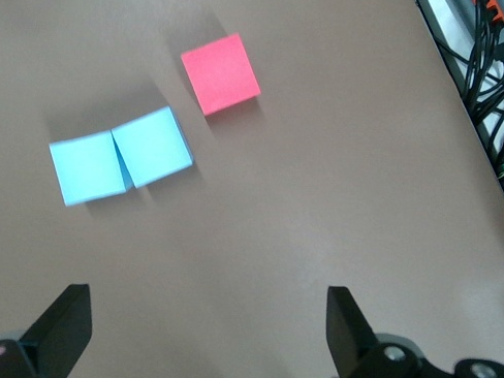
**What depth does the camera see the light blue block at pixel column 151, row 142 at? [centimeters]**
approx. 38.7 cm

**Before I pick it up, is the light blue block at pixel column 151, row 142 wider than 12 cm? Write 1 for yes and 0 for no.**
0

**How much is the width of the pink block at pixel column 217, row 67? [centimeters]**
approx. 5.9 cm

